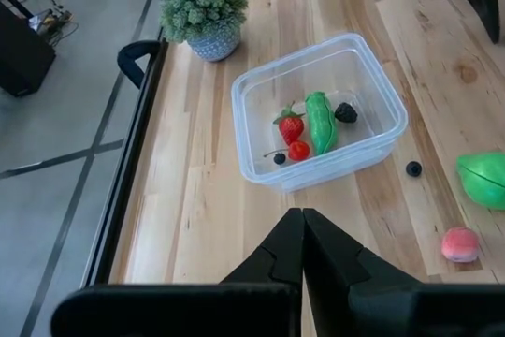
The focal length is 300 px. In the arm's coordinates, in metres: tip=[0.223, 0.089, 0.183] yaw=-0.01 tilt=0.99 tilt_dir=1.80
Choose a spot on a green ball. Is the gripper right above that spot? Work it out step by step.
Green ball: at (494, 178)
Spot straight below the gripper: (368, 312)
Gap right in the picture ≈ 0.118 m
Gap up in the picture ≈ 0.086 m
Picture right, in the arm's axes = (cos(yaw), sin(yaw)) = (cos(-0.01), sin(-0.01)) = (1.000, -0.010)
Picture up, in the arm's axes = (-sin(yaw), cos(yaw)) = (0.010, 1.000)
Move = gap right × picture right + gap up × picture up = 0.118 × (1.000, -0.010) + 0.086 × (0.010, 1.000) = (0.119, 0.085) m
Target = tip + move = (0.223, 0.089) + (0.119, 0.085) = (0.342, 0.174) m
Distance to move = √(0.119² + 0.085²) = 0.146 m
Lined up (within 0.02 m)? 0.146 ≥ 0.02, so no
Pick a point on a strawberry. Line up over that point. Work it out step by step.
Strawberry: at (291, 124)
Spot straight below the gripper: (368, 312)
Gap right in the picture ≈ -0.054 m
Gap up in the picture ≈ 0.208 m
Picture right, in the arm's axes = (cos(yaw), sin(yaw)) = (cos(-0.01), sin(-0.01)) = (1.000, -0.010)
Picture up, in the arm's axes = (-sin(yaw), cos(yaw)) = (0.010, 1.000)
Move = gap right × picture right + gap up × picture up = -0.054 × (1.000, -0.010) + 0.208 × (0.010, 1.000) = (-0.052, 0.209) m
Target = tip + move = (0.223, 0.089) + (-0.052, 0.209) = (0.171, 0.298) m
Distance to move = √((-0.052)² + 0.209²) = 0.215 m
Lined up before moving (within 0.02 m)? 0.215 ≥ 0.02, so no
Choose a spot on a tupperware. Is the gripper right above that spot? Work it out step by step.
Tupperware: at (319, 108)
Spot straight below the gripper: (368, 312)
Gap right in the picture ≈ -0.018 m
Gap up in the picture ≈ 0.221 m
Picture right, in the arm's axes = (cos(yaw), sin(yaw)) = (cos(-0.01), sin(-0.01)) = (1.000, -0.010)
Picture up, in the arm's axes = (-sin(yaw), cos(yaw)) = (0.010, 1.000)
Move = gap right × picture right + gap up × picture up = -0.018 × (1.000, -0.010) + 0.221 × (0.010, 1.000) = (-0.016, 0.221) m
Target = tip + move = (0.223, 0.089) + (-0.016, 0.221) = (0.207, 0.310) m
Distance to move = √((-0.016)² + 0.221²) = 0.222 m
Lined up (within 0.02 m)? 0.222 ≥ 0.02, so no
